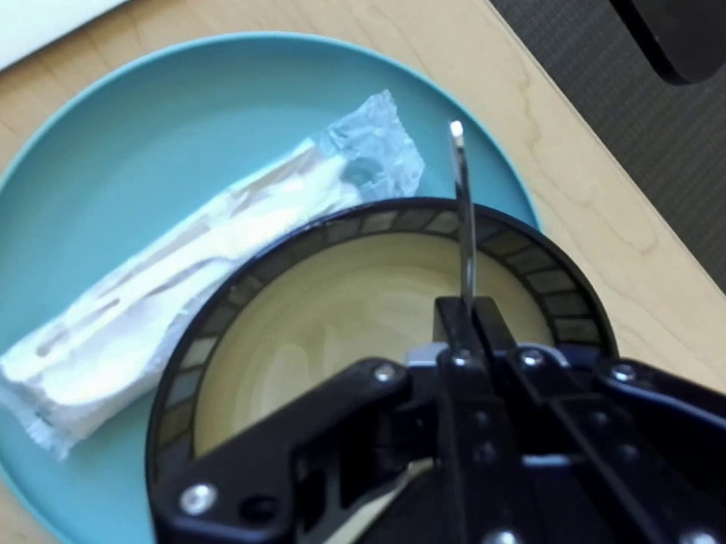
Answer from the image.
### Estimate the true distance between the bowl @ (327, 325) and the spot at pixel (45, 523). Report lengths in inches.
roughly 5.8 inches

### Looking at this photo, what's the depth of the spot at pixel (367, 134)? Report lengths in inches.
Somewhere near 9.4 inches.

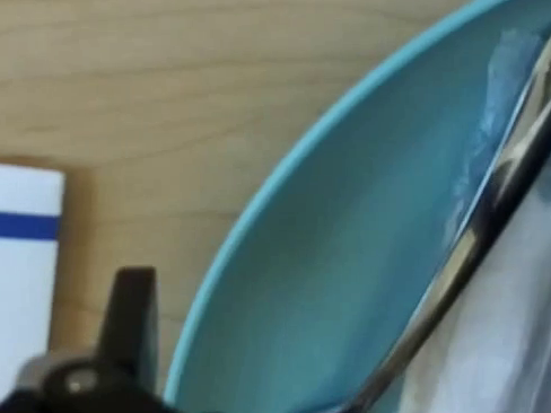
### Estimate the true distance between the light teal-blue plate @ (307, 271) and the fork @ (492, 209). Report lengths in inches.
roughly 1.8 inches

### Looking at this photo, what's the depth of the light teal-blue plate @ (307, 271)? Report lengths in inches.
Somewhere near 7.8 inches.

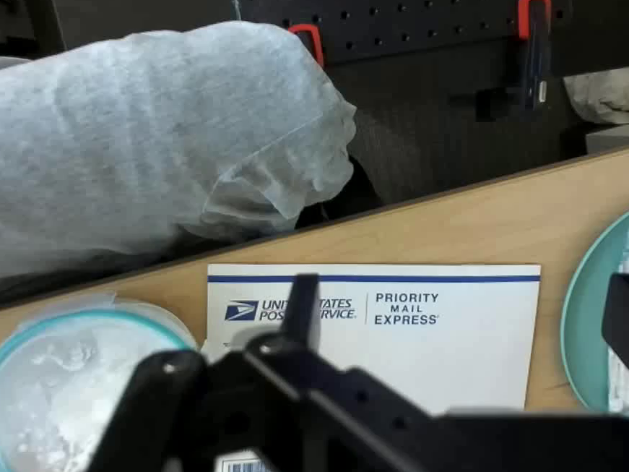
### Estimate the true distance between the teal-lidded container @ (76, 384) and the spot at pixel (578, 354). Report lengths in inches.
roughly 18.3 inches

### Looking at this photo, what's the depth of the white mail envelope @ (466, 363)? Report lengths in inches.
Somewhere near 20.1 inches.

